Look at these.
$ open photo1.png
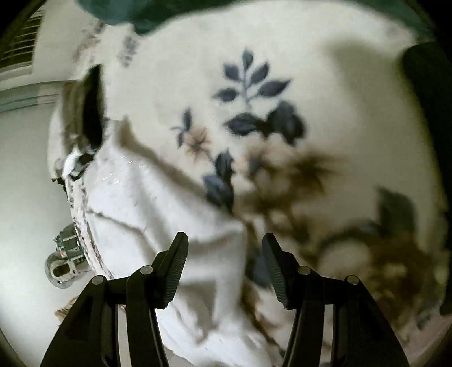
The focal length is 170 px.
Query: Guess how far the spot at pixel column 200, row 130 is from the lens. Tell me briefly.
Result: Depth: 6.7 inches.
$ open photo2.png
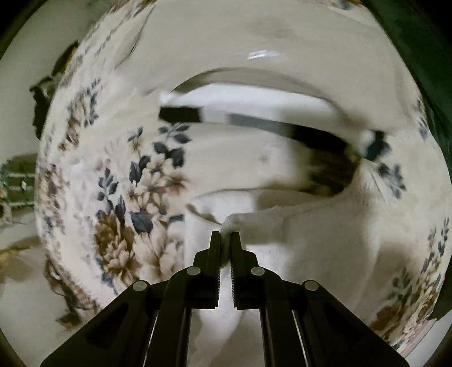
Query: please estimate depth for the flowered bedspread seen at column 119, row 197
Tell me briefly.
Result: Estimated at 8.8 inches.
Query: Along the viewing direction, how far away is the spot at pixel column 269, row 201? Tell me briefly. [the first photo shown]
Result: The spot at pixel column 269, row 201 sits about 5.8 inches away.
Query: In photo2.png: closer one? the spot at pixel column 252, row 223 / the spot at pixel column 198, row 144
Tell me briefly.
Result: the spot at pixel column 252, row 223
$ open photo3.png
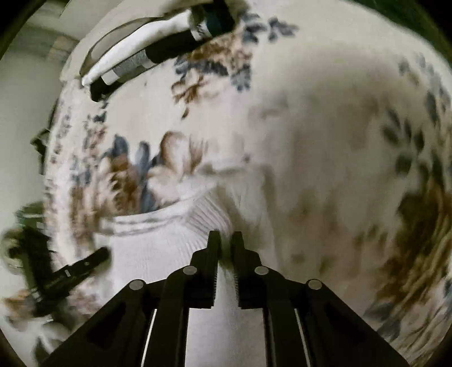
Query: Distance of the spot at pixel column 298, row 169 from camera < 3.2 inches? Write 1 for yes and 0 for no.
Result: 0
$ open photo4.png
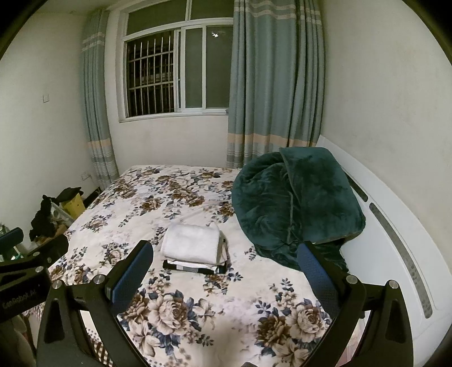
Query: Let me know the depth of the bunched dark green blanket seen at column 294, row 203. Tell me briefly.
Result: About 38.9 inches.
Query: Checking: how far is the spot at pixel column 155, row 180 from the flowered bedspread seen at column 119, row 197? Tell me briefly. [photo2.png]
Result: About 3.1 inches, straight-line.
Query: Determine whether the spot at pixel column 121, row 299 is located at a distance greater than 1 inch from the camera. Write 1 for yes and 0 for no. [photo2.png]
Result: 1
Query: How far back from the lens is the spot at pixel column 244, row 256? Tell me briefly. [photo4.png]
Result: That's 35.7 inches.
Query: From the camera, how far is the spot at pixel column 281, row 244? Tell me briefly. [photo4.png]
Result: Estimated at 36.8 inches.
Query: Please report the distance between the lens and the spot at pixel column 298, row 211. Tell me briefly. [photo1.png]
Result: Roughly 5.3 inches.
